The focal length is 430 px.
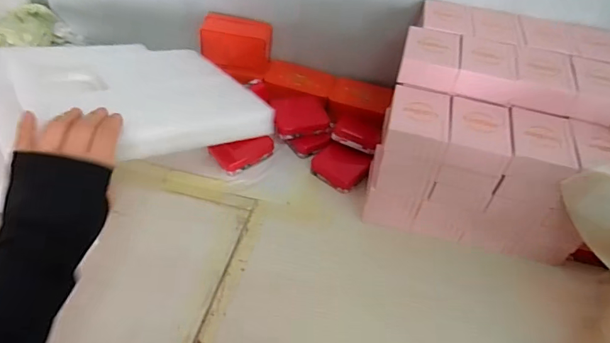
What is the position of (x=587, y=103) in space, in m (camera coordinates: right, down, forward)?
(0.320, -0.077, 0.484)

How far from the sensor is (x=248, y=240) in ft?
1.798

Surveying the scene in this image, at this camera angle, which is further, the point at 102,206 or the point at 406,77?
the point at 406,77

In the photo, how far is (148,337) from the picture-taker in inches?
18.00

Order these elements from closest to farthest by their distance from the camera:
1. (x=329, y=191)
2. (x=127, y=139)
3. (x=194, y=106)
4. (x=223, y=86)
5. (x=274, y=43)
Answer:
1. (x=127, y=139)
2. (x=194, y=106)
3. (x=223, y=86)
4. (x=329, y=191)
5. (x=274, y=43)

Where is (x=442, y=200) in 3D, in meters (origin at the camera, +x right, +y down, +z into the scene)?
(0.169, 0.035, 0.524)

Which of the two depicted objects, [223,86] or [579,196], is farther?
[223,86]

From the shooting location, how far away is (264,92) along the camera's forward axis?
63.5 centimetres

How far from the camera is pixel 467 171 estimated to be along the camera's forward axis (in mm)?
483

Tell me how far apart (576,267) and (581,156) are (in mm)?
181

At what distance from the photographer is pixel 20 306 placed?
0.330m

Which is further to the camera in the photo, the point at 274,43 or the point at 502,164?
the point at 274,43

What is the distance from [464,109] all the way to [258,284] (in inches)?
12.52

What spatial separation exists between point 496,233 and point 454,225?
0.172ft

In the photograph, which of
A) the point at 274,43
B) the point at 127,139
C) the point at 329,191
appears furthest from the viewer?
the point at 274,43

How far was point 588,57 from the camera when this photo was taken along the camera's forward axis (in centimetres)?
53.0

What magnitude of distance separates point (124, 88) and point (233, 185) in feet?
0.646

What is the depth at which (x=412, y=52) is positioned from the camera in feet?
1.702

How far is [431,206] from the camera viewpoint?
1.759ft

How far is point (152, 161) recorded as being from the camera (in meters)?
0.632

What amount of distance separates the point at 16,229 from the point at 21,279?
41mm

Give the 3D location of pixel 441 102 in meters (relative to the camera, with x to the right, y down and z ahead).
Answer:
(0.161, -0.081, 0.503)

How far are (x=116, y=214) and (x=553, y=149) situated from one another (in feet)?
1.736
